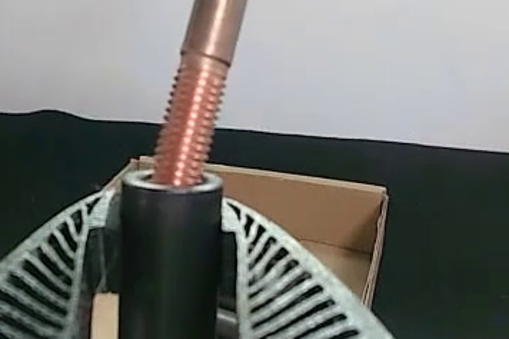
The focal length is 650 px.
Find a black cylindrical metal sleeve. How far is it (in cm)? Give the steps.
Position in the image: (170, 223)
Opposite edges: (121, 277), (218, 279)
Apparent size = sqrt((218 - 121)**2 + (279 - 277)**2) = 97 px
True size ~ 1.8 cm
Distance from the camera = focal length * true size / apparent size = 650 * 1.8 / 97 = 12.1 cm
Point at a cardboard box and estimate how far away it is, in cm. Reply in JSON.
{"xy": [336, 218], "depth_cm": 37.8}
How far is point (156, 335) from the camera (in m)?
0.121
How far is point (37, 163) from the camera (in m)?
0.524
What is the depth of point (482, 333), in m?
0.321
